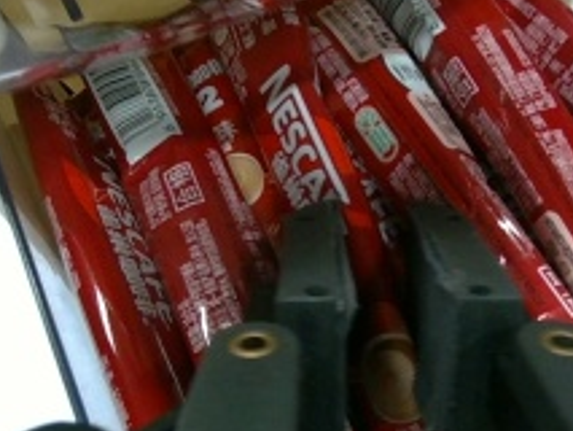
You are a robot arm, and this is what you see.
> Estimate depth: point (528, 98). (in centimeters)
9.0cm, roughly.
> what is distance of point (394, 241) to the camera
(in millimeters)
Roughly 90mm.
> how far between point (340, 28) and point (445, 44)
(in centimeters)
Around 2.0cm, point to point.
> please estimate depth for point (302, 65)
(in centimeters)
Maybe 10.1cm.
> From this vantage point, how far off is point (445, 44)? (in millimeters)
About 98mm from the camera.
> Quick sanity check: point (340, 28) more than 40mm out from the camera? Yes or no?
Yes.
